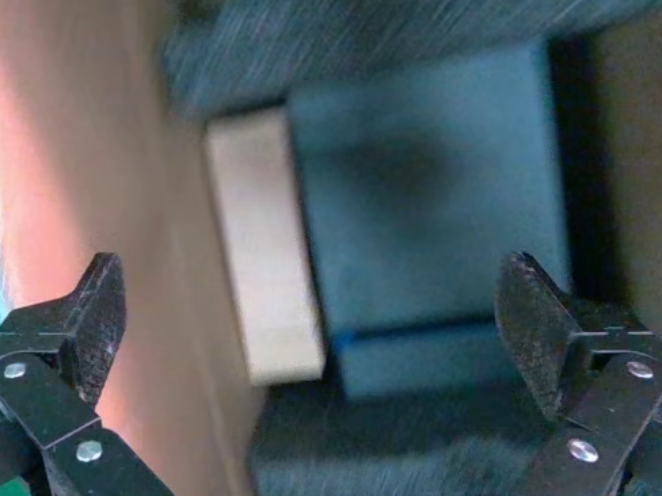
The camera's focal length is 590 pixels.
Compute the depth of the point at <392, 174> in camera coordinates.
I'd estimate 435 mm.

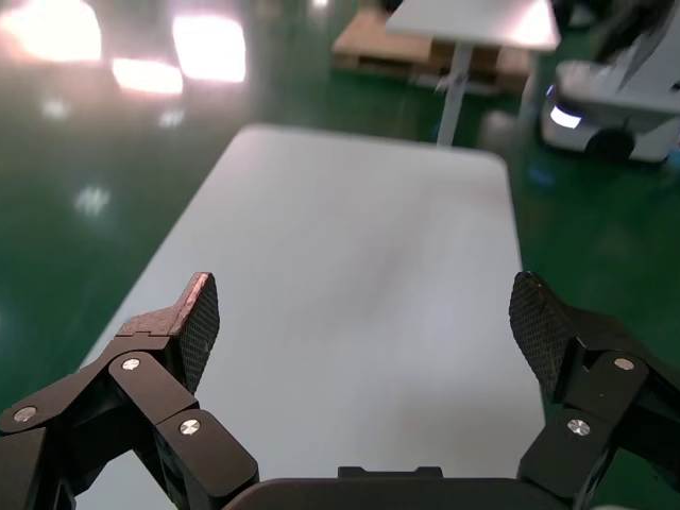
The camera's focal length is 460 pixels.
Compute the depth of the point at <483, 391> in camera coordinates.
I'd estimate 562 mm.

